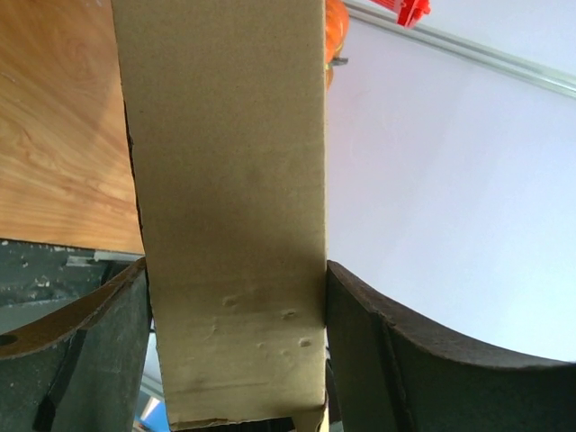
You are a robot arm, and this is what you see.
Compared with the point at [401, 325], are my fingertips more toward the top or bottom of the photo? top
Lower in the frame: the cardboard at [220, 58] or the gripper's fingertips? the gripper's fingertips
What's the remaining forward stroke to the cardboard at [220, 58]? about 0.9 in
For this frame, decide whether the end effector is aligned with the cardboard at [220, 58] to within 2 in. no
